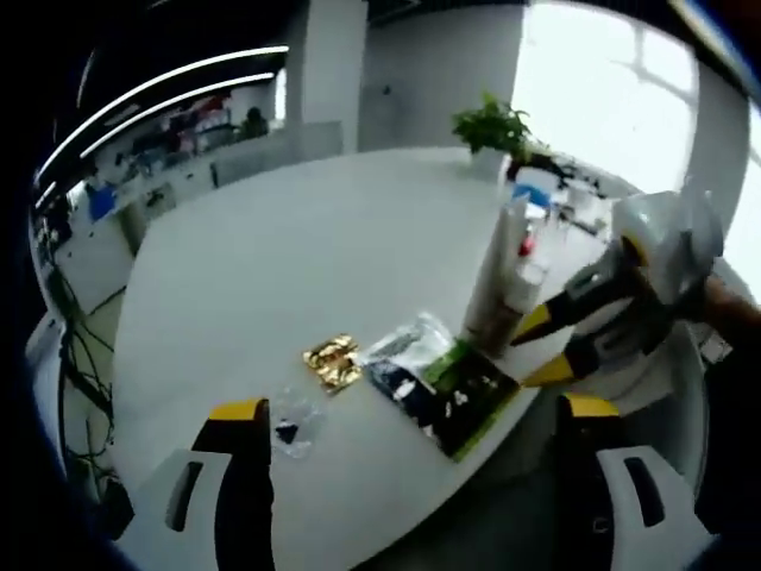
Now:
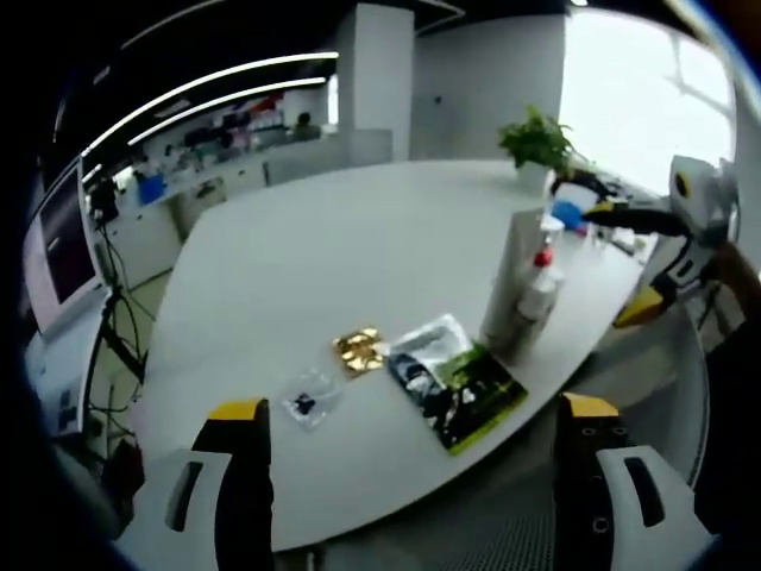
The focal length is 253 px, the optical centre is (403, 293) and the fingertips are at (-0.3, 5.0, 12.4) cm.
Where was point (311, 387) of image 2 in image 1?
[289, 409]
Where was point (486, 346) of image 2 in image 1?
[469, 341]
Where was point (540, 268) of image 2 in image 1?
[524, 258]
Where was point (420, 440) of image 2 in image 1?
[417, 453]
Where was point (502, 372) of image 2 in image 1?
[489, 367]
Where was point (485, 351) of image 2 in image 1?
[468, 346]
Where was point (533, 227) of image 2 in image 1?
[519, 217]
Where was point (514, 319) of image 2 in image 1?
[500, 312]
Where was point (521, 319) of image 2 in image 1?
[509, 312]
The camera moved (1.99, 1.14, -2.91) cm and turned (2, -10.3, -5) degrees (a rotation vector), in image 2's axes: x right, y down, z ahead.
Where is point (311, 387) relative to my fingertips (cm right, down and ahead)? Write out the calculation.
Same point in image 1: (289, 409)
Lens distortion: too large to triangulate
Depth by eye ≈ 26.4 cm
Right of the camera ≈ -10.7 cm
Down from the camera ≈ 10.9 cm
Offset = (right, down, depth) - fingertips = (-10.7, 10.9, 26.4) - (-0.3, 5.0, 12.4) = (-10.4, 5.9, 14.0) cm
If I closed now, would that point be between the fingertips? no
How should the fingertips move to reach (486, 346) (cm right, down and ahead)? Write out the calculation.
Same point in image 1: (469, 341)
Lens distortion: too large to triangulate
Depth by eye ≈ 29.6 cm
Right of the camera ≈ 10.2 cm
Down from the camera ≈ 6.6 cm
Offset = (right, down, depth) - fingertips = (10.2, 6.6, 29.6) - (-0.3, 5.0, 12.4) = (10.5, 1.6, 17.2) cm
If I closed now, would that point be between the fingertips? no
